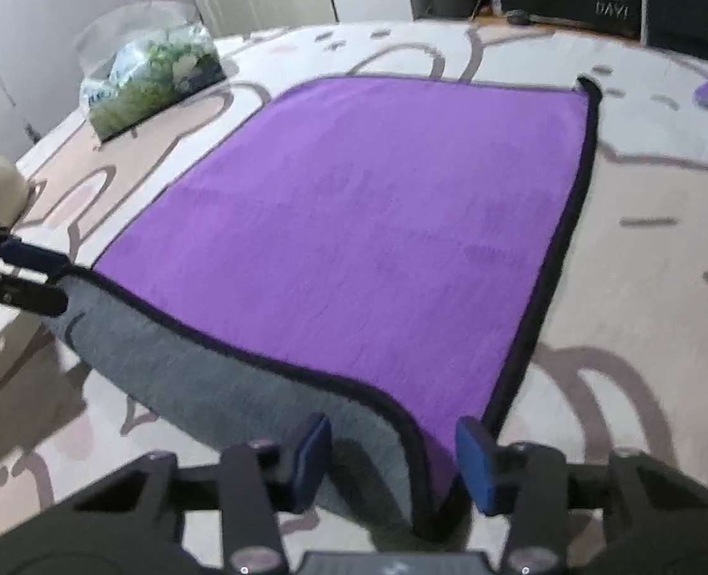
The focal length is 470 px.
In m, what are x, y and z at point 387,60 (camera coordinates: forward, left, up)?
(0.440, -0.030, 0.233)

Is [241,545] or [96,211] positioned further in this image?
[96,211]

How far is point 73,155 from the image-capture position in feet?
1.704

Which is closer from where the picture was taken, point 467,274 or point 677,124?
point 467,274

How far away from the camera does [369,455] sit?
0.524 ft

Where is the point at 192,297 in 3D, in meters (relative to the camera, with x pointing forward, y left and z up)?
(0.263, 0.094, -0.005)

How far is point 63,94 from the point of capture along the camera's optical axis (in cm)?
89.9

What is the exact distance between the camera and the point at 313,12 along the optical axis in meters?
2.213

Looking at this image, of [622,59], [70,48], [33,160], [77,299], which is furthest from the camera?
[70,48]

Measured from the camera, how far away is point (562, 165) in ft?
0.873

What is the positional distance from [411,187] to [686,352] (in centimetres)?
18.2

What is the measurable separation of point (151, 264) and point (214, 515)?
0.179m

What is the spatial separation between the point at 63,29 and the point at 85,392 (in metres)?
1.050

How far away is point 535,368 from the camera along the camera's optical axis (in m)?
0.188

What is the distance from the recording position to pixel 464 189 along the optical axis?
0.885 ft

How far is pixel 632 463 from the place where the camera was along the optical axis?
0.251 ft

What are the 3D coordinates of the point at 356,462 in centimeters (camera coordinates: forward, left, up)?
(16.1, 0.0, -6.3)

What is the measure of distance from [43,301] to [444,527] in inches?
9.32

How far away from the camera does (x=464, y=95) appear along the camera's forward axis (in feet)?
1.141

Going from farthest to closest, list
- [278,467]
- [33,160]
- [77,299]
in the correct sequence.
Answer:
[33,160] > [77,299] > [278,467]

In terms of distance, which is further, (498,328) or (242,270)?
(242,270)

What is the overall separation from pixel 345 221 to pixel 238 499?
215 millimetres

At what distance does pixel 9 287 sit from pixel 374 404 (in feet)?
0.680
